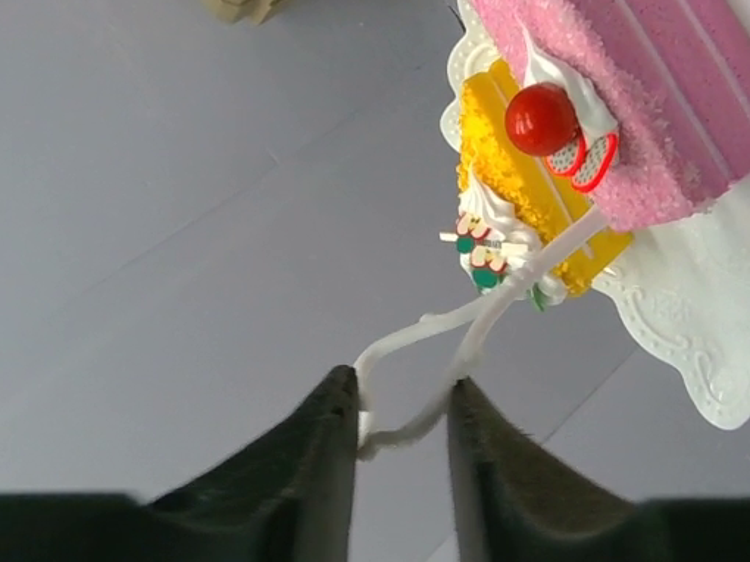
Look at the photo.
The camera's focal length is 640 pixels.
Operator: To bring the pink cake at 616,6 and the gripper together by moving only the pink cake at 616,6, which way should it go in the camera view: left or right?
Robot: left
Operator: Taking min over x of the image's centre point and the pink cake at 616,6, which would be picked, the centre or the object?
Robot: the centre
